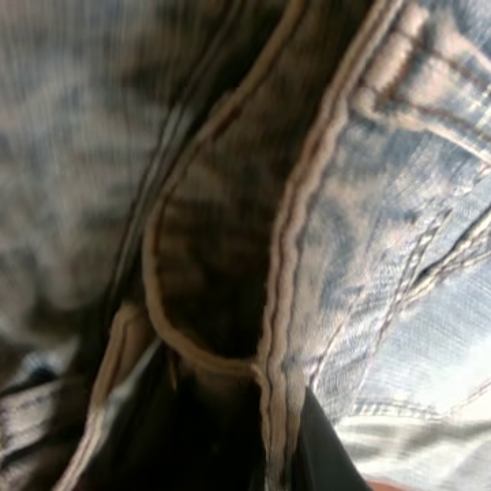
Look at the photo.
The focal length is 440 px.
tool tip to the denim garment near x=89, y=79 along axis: 3.2 centimetres
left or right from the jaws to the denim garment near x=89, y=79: Left
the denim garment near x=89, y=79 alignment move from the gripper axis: 4.1 centimetres left, 6.3 centimetres up
